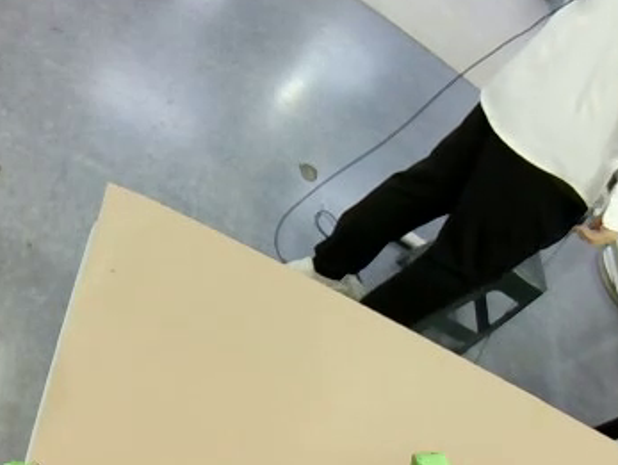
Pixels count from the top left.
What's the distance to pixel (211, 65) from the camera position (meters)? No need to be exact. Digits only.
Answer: 2.16
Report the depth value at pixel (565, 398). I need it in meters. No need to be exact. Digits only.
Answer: 2.63
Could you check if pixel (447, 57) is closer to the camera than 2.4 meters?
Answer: No.
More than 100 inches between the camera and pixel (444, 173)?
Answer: No.
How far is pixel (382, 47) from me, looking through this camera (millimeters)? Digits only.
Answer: 3134
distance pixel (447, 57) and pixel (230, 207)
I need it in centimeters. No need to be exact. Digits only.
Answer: 226
